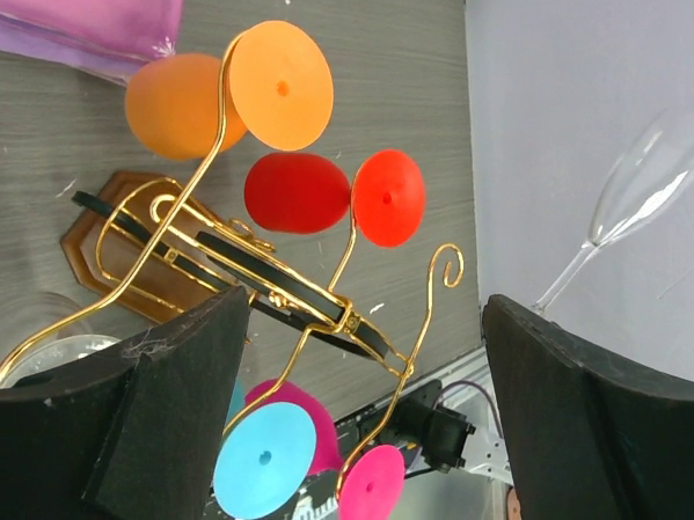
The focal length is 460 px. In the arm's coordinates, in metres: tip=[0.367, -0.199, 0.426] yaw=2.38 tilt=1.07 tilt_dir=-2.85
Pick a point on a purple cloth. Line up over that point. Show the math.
Purple cloth: pixel (81, 4)
Going straight down, the gripper lands at: (99, 254)
Error right in the picture ≈ -0.020 m
Error up in the picture ≈ 0.231 m
Picture right, in the arm's axes = (cos(yaw), sin(yaw)) = (cos(2.38), sin(2.38)) = (-0.724, 0.690)
Picture up, in the arm's axes = (-sin(yaw), cos(yaw)) = (-0.690, -0.724)
Move = error right · picture right + error up · picture up = -0.020 · (-0.724, 0.690) + 0.231 · (-0.690, -0.724) = (-0.145, -0.181) m
Goal = tip + move = (0.367, -0.199) + (-0.145, -0.181) = (0.222, -0.380) m
Length of the move = √((-0.145)² + (-0.181)²) = 0.232 m
Lined up already (within 0.02 m)? 0.232 ≥ 0.02, so no
